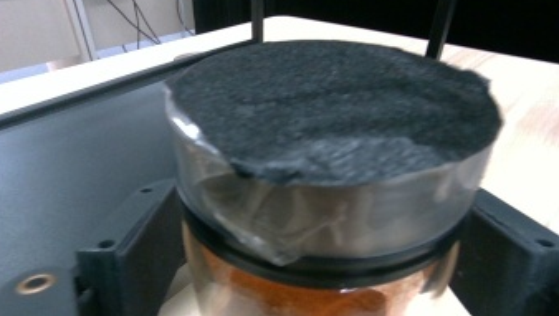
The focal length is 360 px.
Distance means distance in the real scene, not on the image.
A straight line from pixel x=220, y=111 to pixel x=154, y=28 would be 1.68 m long.
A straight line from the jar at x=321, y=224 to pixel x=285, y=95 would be 0.03 m long.
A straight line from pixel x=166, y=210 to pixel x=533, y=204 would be 0.21 m long.
